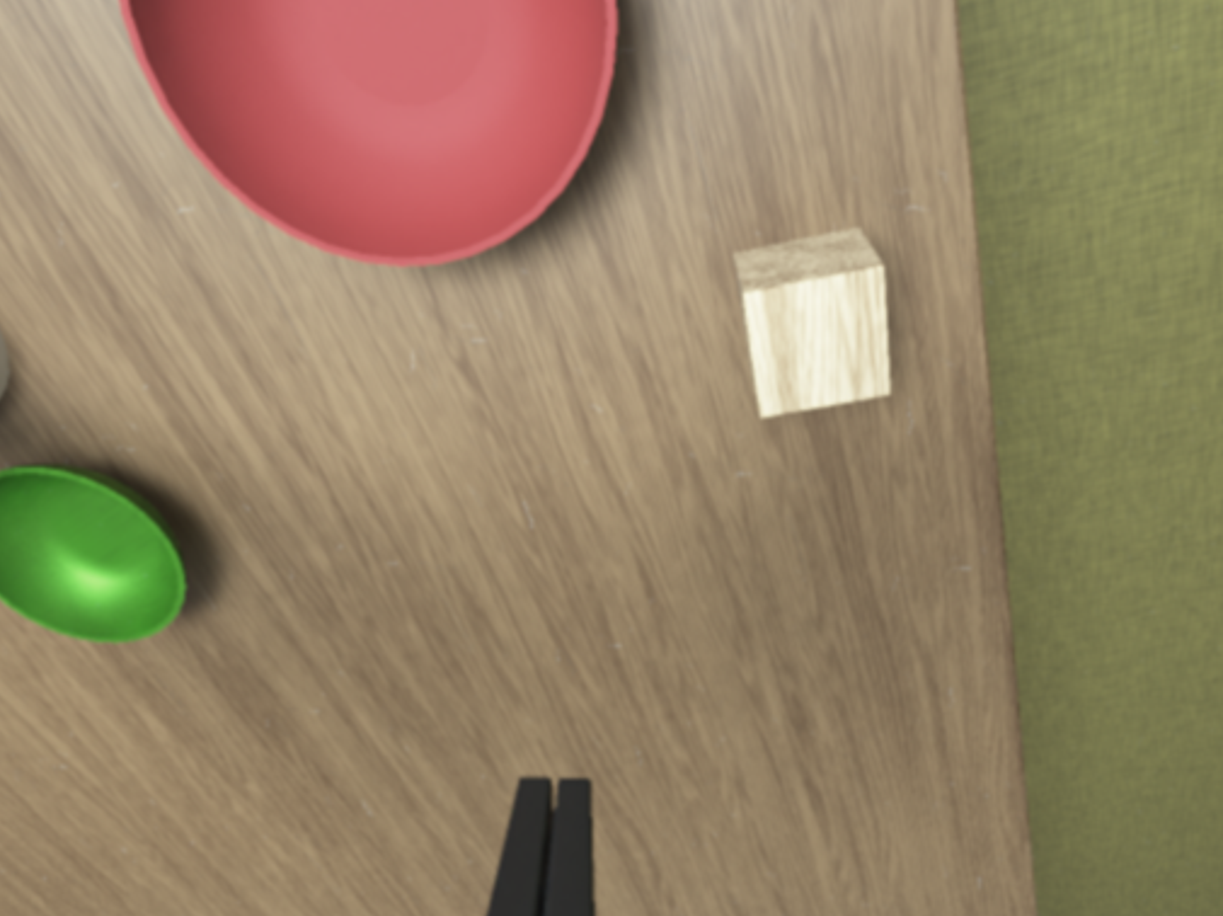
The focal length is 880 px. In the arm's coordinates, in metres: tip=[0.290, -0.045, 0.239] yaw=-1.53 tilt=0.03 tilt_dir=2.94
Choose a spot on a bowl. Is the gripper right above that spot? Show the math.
Bowl: pixel (381, 90)
Where the gripper would land: (620, 212)
Error right in the image ≈ -0.092 m
Error up in the image ≈ 0.045 m
Image right, in the arm's axes = (cos(yaw), sin(yaw)) = (cos(-1.53), sin(-1.53)) = (0.041, -0.999)
Image up, in the arm's axes = (-sin(yaw), cos(yaw)) = (0.999, 0.041)
Move = error right × image right + error up × image up = -0.092 × (0.041, -0.999) + 0.045 × (0.999, 0.041) = (0.041, 0.094) m
Goal = tip + move = (0.290, -0.045) + (0.041, 0.094) = (0.331, 0.049) m
Distance to move = √(0.041² + 0.094²) = 0.103 m
Lined up (within 0.02 m)? 0.103 ≥ 0.02, so no
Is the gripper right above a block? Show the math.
Block: pixel (814, 321)
Where the gripper would land: (620, 212)
Error right in the image ≈ 0.077 m
Error up in the image ≈ -0.026 m
Image right, in the arm's axes = (cos(yaw), sin(yaw)) = (cos(-1.53), sin(-1.53)) = (0.041, -0.999)
Image up, in the arm's axes = (-sin(yaw), cos(yaw)) = (0.999, 0.041)
Move = error right × image right + error up × image up = 0.077 × (0.041, -0.999) + (-0.026) × (0.999, 0.041) = (-0.023, -0.078) m
Goal = tip + move = (0.290, -0.045) + (-0.023, -0.078) = (0.267, -0.123) m
Distance to move = √((-0.023)² + (-0.078)²) = 0.081 m
Lined up (within 0.02 m)? 0.081 ≥ 0.02, so no
